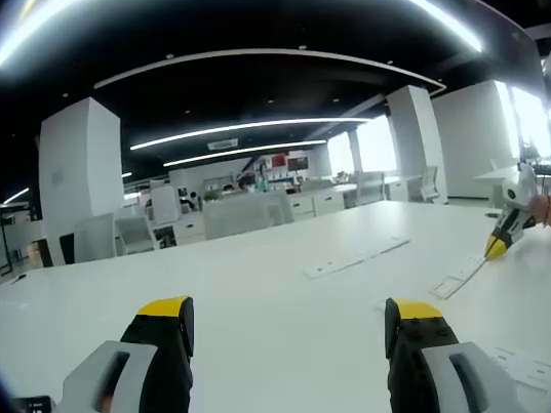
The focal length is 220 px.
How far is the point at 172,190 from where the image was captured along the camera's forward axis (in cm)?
221.5

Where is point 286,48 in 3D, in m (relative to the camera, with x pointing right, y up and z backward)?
(0.113, 1.982, -2.209)

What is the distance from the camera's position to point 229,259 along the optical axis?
649 mm

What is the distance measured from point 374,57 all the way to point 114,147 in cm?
416.3

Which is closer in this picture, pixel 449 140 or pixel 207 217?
pixel 207 217

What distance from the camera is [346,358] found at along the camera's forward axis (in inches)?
7.56

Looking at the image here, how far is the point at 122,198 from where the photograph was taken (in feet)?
9.07

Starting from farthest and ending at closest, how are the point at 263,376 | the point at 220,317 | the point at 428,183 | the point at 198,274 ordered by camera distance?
the point at 428,183
the point at 198,274
the point at 220,317
the point at 263,376

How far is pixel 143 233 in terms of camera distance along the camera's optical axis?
205.5 cm

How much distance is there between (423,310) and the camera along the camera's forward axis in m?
0.08

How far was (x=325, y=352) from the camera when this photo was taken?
21.2cm

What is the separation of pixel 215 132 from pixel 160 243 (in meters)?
3.08

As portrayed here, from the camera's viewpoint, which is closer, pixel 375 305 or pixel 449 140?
pixel 375 305

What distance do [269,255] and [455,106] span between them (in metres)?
4.97

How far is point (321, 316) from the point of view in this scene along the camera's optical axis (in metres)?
0.29

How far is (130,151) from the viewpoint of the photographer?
4187 millimetres

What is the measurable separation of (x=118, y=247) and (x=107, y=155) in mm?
1376

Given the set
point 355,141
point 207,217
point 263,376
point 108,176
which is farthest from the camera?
point 355,141

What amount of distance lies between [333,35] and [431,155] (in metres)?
2.53

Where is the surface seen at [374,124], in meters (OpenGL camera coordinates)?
(2.339, 1.985, -4.588)

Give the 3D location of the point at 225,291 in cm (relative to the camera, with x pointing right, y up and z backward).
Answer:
(-10.7, -17.8, -42.7)

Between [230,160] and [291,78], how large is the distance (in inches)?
95.66

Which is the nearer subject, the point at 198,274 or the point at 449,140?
the point at 198,274
